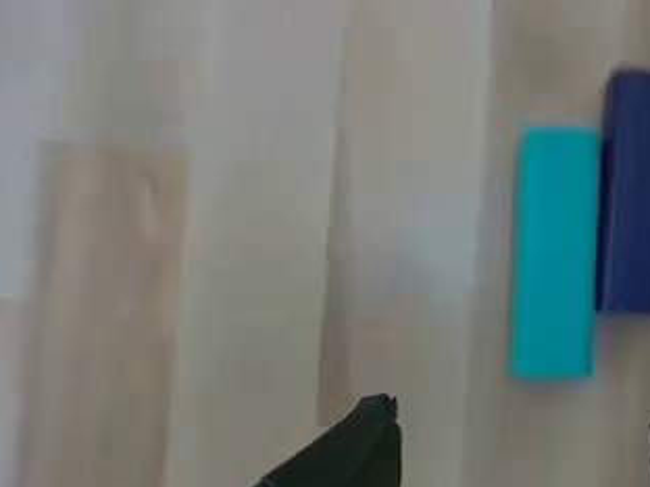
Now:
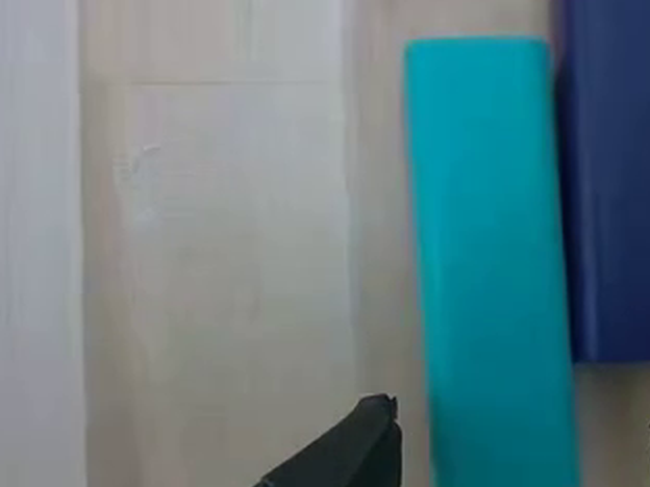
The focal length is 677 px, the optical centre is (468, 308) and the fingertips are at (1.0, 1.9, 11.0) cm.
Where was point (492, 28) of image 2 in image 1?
[569, 120]
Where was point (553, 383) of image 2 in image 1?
[583, 318]
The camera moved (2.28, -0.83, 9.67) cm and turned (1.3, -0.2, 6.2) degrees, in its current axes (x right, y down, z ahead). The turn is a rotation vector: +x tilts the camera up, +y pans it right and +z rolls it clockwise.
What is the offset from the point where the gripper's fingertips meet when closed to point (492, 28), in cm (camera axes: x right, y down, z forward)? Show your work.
In image 1: (569, 120)
Lens distortion: small
Corrected for the turn = (569, 120) rotated by (-1.3, 0.2, -6.2) degrees = (551, 126)
Disparity in y = 126 - 28 = 98 px
Pixels from centre = 126 - 308 = -182 px
Depth = (focal length * move down - pixels from centre * move ahead) / disparity = (677 * (-0.83) - (-182) * 9.67) / 98 = (-561.91 - (-1759.94)) / 98 = 1198.03 / 98 = 12.2 cm
Right of the camera = (x - centre x) * depth / focal length = (492 - 468) * 12.2 / 677 = 0.4 cm
Down from the camera = (y - centre y) * depth / focal length = (28 - 308) * 12.2 / 677 = -5.0 cm
From the fingertips = (right, down, depth) - fingertips = (0.4, -5.0, 12.2) - (1.0, 1.9, 11.0) = (-0.6, -6.9, 1.2) cm
Between the fingers? no
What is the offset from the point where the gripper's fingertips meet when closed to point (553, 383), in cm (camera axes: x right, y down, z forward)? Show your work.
In image 1: (583, 318)
Lens distortion: small
Corrected for the turn = (583, 318) rotated by (-1.3, 0.2, -6.2) degrees = (587, 321)
Disparity in y = 321 - 383 = -62 px
Pixels from centre = 321 - 308 = 13 px
Depth = (focal length * move down - pixels from centre * move ahead) / disparity = (677 * (-0.83) - 13 * 9.67) / (-62) = (-561.91 - 125.71) / (-62) = -687.62 / (-62) = 11.1 cm
Right of the camera = (x - centre x) * depth / focal length = (553 - 468) * 11.1 / 677 = 1.4 cm
Down from the camera = (y - centre y) * depth / focal length = (383 - 308) * 11.1 / 677 = 1.2 cm
From the fingertips = (right, down, depth) - fingertips = (1.4, 1.2, 11.1) - (1.0, 1.9, 11.0) = (0.4, -0.7, 0.1) cm
Between the fingers? yes
